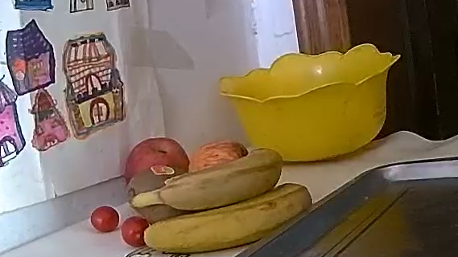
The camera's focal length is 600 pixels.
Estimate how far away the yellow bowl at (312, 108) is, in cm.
68.9
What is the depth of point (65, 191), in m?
0.57
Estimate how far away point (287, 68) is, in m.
0.80
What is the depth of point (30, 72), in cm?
52.6
